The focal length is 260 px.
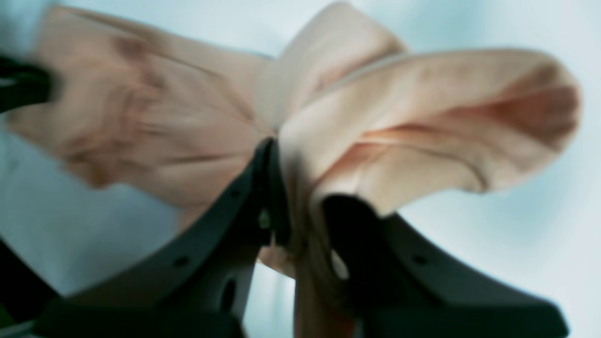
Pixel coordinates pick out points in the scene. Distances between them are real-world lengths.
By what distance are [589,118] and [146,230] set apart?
16.26 inches

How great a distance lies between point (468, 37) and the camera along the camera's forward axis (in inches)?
8.93

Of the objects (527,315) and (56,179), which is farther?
(56,179)

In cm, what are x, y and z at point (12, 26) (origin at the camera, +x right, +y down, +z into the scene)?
(-35.1, -17.5, 30.4)

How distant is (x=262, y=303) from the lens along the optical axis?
0.792 feet

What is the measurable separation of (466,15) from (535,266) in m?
0.224

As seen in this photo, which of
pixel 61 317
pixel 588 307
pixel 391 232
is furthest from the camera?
pixel 588 307

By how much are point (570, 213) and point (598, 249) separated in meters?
0.035

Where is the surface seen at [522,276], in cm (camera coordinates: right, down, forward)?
(18.5, 9.0, 21.3)

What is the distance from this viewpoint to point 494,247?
0.217 m

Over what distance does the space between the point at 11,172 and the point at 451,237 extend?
476mm

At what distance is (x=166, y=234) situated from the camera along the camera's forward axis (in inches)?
9.73

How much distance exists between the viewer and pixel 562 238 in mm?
209

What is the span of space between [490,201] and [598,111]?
0.114 meters

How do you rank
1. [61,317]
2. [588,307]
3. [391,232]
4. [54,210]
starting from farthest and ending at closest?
1. [54,210]
2. [588,307]
3. [391,232]
4. [61,317]

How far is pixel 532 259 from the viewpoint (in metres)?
0.212

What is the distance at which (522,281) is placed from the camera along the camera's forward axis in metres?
0.213

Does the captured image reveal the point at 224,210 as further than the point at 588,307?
No

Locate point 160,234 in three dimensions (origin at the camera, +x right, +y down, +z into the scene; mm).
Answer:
(-138, 64, 252)

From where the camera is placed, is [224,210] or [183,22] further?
[183,22]

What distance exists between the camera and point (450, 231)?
22.2 centimetres

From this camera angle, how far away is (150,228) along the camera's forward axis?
25.8 centimetres
